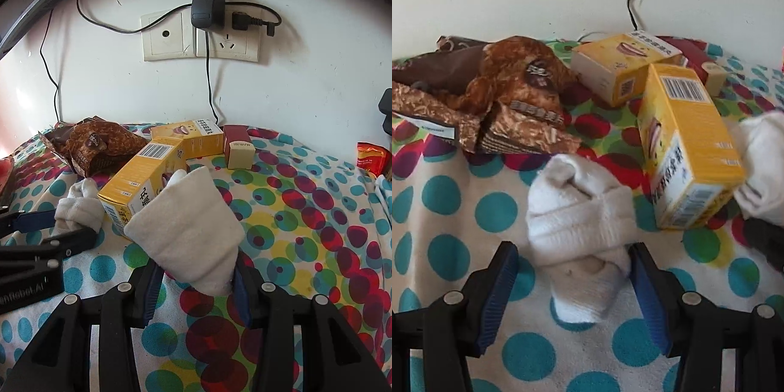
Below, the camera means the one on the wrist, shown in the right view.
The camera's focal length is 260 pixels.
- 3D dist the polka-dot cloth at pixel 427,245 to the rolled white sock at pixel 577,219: 3 inches
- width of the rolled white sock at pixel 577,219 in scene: 2 inches
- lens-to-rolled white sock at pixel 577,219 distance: 4 inches
